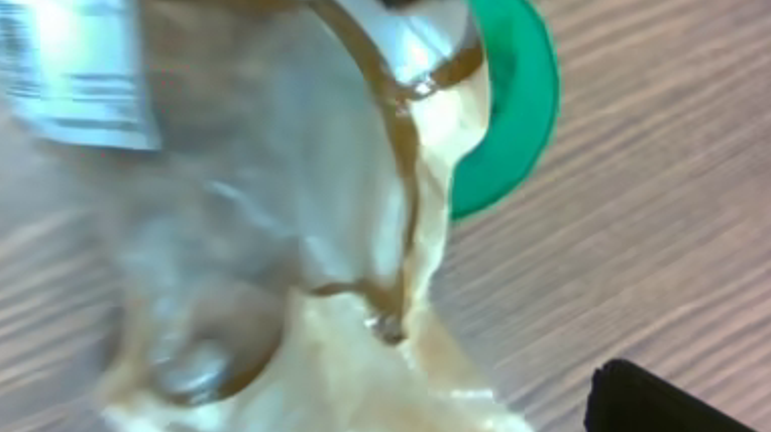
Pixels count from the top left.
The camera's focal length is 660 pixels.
how far should the hand go to the side and up or down to be in front of the green disc
Options: left by 5.8 centimeters, up by 1.4 centimeters | right by 5.8 centimeters, up by 1.4 centimeters
right by 5.8 centimeters, up by 1.4 centimeters
how far should the hand go to the side and up or down to be in front of the white barcode label
Options: right by 5.2 centimeters, up by 2.9 centimeters | left by 5.2 centimeters, down by 2.9 centimeters | left by 5.2 centimeters, up by 2.9 centimeters | right by 5.2 centimeters, down by 2.9 centimeters
left by 5.2 centimeters, up by 2.9 centimeters
The white barcode label: how far in front of the fingers, along the direction the hand points?
Options: 7.3 centimeters | 15.7 centimeters
7.3 centimeters
